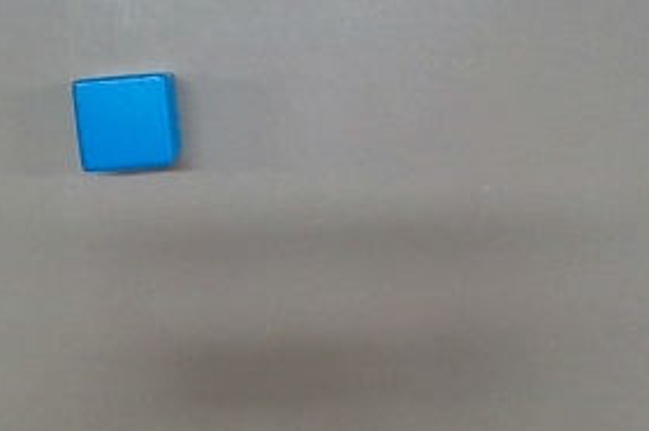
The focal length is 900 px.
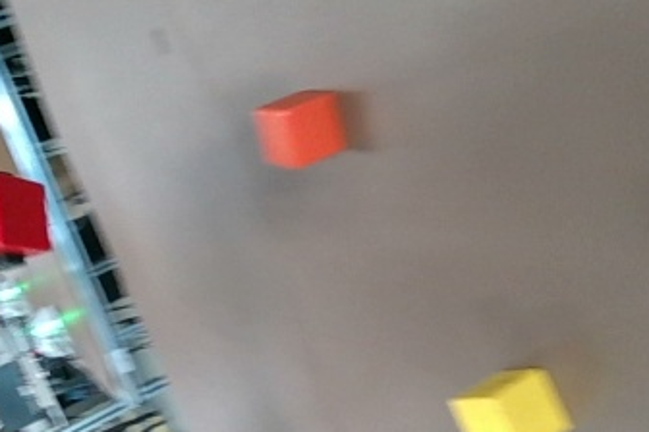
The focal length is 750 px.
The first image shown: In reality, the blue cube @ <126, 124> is 6 cm wide.
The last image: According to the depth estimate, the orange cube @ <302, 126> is 61 cm from the camera.
